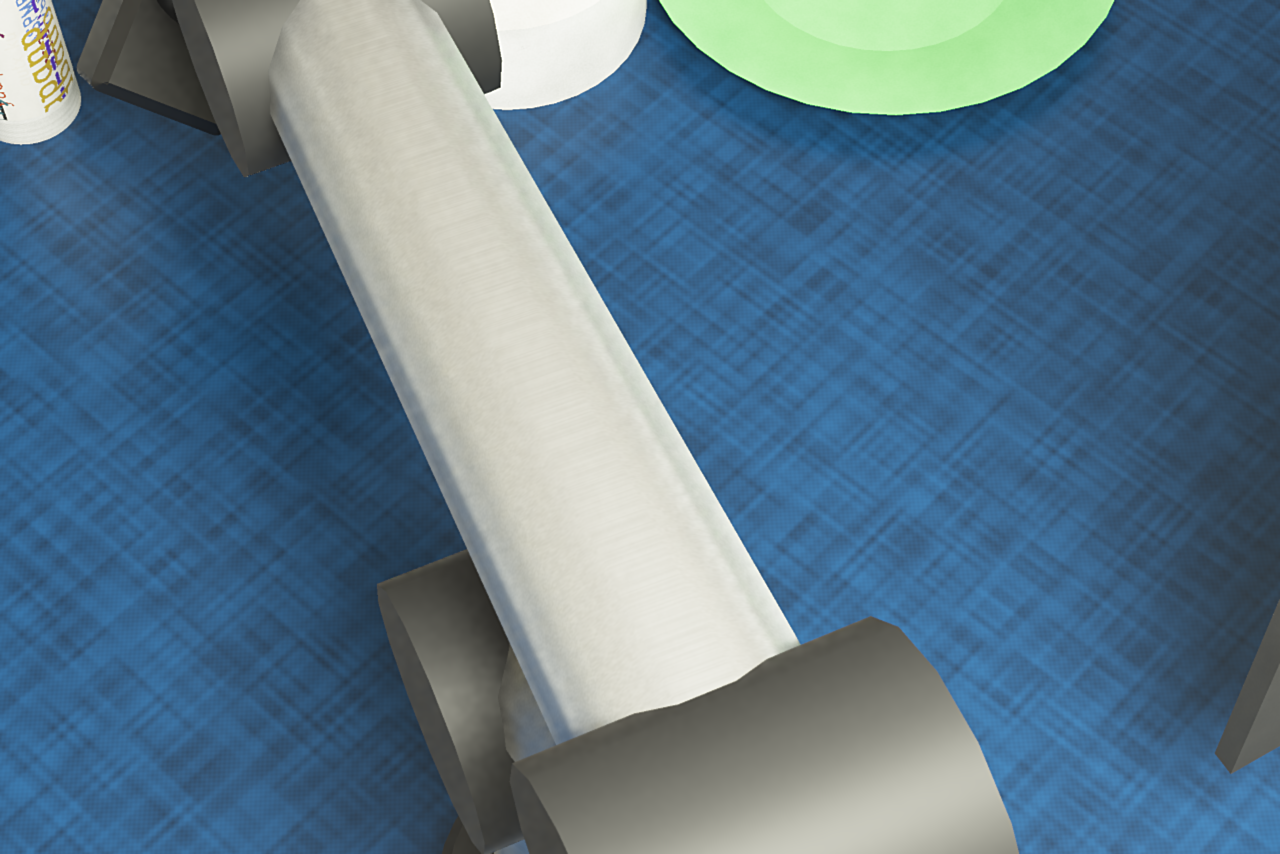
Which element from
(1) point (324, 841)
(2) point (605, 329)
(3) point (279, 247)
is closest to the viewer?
(2) point (605, 329)

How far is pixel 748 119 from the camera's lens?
99.5 centimetres

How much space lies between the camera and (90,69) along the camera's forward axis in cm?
86.8

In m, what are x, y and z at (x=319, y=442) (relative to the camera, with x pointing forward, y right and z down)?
(0.911, -0.122, 0.006)

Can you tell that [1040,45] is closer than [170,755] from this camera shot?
No

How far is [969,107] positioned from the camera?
3.270ft

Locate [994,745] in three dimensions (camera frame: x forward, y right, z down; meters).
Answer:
(0.837, 0.124, 0.111)

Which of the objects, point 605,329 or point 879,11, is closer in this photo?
point 605,329

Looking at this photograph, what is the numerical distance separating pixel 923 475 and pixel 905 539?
0.095 feet

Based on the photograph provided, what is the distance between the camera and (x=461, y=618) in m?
0.614

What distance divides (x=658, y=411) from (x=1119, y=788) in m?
0.319

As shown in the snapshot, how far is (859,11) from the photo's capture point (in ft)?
3.352

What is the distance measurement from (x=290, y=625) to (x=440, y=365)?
0.970ft

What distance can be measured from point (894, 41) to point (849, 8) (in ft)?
0.086

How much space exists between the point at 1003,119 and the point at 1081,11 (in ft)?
0.197

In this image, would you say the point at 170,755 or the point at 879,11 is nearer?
the point at 170,755

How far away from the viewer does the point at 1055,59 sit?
0.990 metres

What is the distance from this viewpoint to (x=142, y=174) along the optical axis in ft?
3.230

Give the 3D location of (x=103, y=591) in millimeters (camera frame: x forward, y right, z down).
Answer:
(877, -196, 60)

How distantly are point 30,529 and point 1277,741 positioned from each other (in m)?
0.455

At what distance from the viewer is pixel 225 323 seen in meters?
0.942

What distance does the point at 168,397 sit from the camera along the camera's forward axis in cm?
92.3

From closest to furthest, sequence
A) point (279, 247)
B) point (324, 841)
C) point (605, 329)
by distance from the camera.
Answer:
point (605, 329)
point (324, 841)
point (279, 247)
